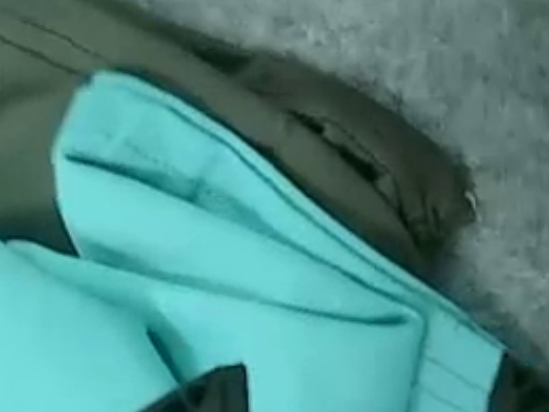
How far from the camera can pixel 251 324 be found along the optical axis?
20.3 centimetres

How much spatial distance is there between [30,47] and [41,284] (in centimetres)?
5.2

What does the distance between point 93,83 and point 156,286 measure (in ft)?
0.151

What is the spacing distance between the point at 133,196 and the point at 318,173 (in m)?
0.040

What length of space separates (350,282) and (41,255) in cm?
6.7

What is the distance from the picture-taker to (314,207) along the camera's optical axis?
0.676 feet

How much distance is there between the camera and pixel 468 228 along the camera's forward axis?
213 mm

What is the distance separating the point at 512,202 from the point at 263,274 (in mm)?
57

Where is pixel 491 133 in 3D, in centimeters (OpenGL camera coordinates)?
(4.7, 1.6, -20.9)

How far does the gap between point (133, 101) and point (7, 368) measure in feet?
0.202

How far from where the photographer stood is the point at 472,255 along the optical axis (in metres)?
0.214

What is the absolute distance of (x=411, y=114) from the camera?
21.0cm

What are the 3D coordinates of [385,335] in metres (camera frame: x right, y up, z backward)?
(0.024, -0.028, -0.205)

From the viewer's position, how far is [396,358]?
205 mm

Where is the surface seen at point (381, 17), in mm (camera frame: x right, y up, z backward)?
(23, 41, -207)

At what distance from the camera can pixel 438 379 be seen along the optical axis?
0.695 feet

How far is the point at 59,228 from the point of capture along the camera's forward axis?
0.702ft

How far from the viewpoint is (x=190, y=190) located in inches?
8.30
